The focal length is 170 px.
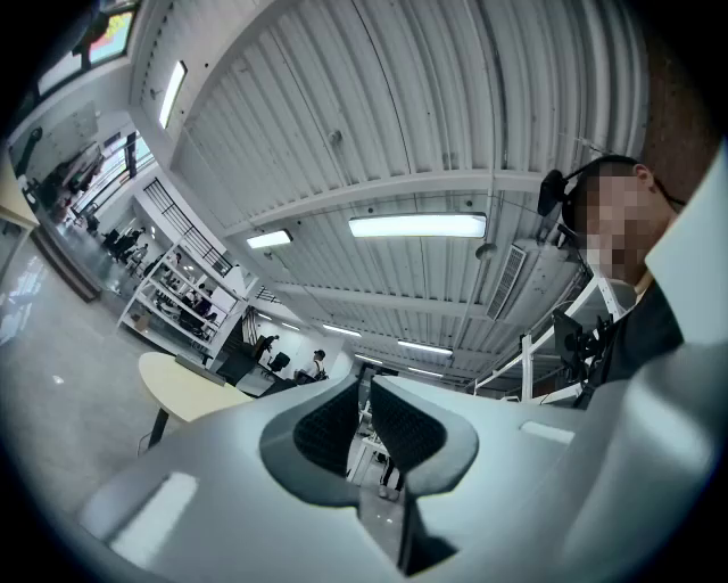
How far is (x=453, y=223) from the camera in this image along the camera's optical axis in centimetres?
122.8

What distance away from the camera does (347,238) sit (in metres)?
2.35

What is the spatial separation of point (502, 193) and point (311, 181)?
198.0cm

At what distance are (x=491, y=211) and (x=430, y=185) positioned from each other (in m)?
0.70

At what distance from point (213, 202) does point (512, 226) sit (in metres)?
4.86

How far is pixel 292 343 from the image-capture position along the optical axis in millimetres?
6726

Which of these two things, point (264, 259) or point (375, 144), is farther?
point (264, 259)

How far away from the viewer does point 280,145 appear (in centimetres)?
144.9

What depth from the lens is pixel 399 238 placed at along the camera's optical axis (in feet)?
6.67

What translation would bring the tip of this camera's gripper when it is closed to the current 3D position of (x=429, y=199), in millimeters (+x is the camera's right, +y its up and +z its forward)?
(624, 938, 1393)

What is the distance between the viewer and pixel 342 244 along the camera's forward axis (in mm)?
2479

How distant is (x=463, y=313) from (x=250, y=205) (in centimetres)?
390.3

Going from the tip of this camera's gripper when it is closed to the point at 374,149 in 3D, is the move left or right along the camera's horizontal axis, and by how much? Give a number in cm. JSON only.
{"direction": "right", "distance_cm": 8.6}

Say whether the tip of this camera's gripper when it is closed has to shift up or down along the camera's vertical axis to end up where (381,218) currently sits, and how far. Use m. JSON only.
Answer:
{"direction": "up", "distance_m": 0.699}

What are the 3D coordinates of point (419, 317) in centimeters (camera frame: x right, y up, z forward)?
(111.8, -54.2, 339.8)

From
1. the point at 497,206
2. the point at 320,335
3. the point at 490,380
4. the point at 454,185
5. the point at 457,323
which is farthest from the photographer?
the point at 320,335

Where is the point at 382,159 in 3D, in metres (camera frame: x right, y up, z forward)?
(0.168, 1.198, 1.349)

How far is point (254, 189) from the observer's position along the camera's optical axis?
209.4 centimetres

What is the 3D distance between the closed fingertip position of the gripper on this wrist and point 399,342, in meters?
4.04

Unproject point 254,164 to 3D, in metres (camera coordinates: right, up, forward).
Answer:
(-1.442, 1.655, 1.725)

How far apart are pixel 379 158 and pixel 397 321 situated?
10.808 feet

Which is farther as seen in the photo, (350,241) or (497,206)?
(350,241)

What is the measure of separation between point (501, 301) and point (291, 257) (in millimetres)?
3626

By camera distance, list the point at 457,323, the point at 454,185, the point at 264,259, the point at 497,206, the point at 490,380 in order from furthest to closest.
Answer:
the point at 264,259 → the point at 457,323 → the point at 490,380 → the point at 497,206 → the point at 454,185

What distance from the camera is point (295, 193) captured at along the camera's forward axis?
1.96m

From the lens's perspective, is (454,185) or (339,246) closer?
(454,185)

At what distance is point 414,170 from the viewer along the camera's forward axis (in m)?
1.33
